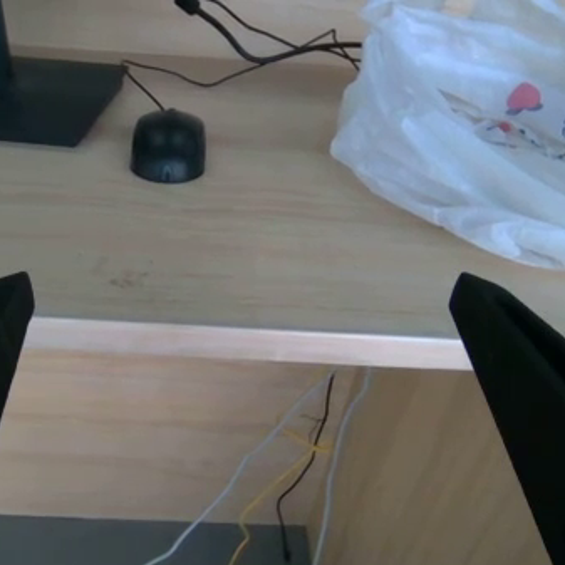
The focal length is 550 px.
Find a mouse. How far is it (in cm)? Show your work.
Position in the image: (170, 131)
Edge pixels: (133, 146), (205, 146)
Apparent span = 205 - 133 = 72 px
Real span ≈ 4.6 cm
Distance = focal length * real span / apparent span = 550 * 4.6 / 72 = 35.1 cm
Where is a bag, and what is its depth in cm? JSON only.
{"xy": [544, 131], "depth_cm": 43.7}
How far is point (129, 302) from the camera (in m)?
0.247
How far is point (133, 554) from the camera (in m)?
1.018
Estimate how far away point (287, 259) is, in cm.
28.2
